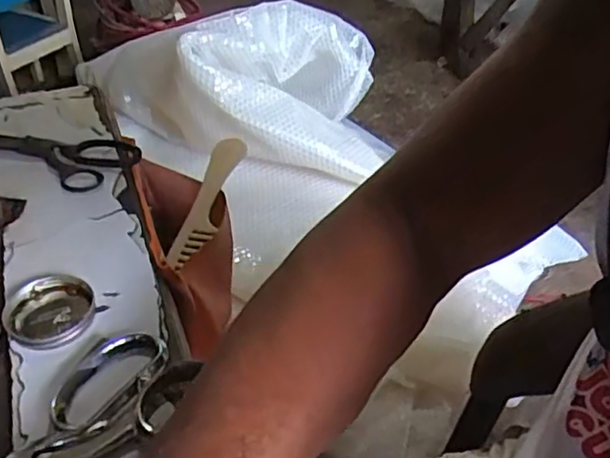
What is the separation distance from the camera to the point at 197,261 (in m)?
0.52

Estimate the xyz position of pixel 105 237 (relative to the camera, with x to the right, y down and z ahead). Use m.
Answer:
(-0.152, 0.006, 0.471)

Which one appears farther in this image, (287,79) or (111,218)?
(287,79)

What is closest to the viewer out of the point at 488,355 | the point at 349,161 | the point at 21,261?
the point at 21,261

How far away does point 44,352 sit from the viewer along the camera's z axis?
1.279 ft

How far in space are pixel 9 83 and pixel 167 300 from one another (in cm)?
184.6

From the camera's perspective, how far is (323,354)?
0.31 m

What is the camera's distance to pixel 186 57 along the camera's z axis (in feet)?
3.20

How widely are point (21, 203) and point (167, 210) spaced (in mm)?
164

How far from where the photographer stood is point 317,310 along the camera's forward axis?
1.030 ft

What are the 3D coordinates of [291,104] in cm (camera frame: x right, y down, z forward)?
(-2.3, -21.8, 106.7)

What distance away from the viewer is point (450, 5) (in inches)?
76.36

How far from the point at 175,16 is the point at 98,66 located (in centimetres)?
59.5

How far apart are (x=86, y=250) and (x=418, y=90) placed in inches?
66.60

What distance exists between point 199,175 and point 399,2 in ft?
5.85

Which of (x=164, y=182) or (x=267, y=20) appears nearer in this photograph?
(x=164, y=182)

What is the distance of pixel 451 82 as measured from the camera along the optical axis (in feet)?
6.70

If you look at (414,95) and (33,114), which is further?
(414,95)

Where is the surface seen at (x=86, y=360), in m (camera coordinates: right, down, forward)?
(-0.131, 0.079, 0.376)

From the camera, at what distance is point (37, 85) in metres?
2.09

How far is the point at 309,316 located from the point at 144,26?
163.9 cm

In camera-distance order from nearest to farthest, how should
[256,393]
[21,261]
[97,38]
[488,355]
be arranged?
[256,393], [21,261], [488,355], [97,38]

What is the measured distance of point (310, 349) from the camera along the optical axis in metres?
0.30
